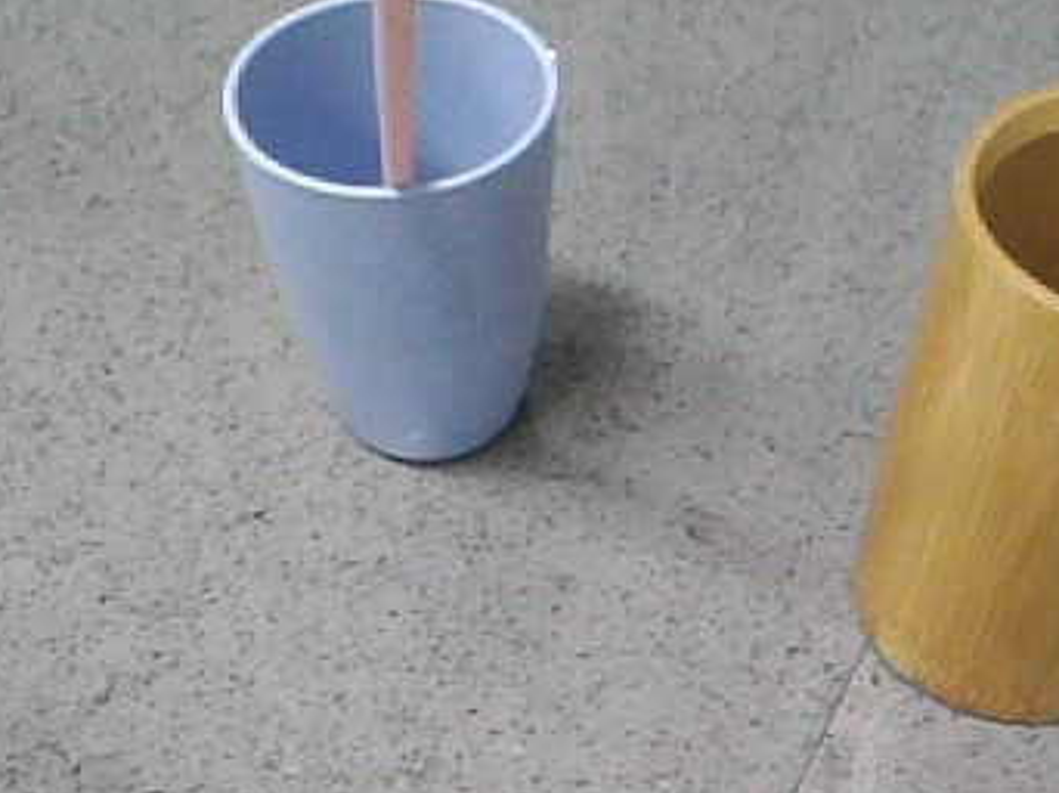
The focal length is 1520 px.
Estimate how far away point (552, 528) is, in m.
0.418
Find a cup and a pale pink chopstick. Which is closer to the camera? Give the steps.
Cup: at (410, 286), depth ≈ 36.0 cm
Pale pink chopstick: at (391, 13), depth ≈ 28.4 cm
Depths: 28.4 < 36.0
Closer: pale pink chopstick
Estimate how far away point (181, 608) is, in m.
0.401
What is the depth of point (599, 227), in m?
0.490
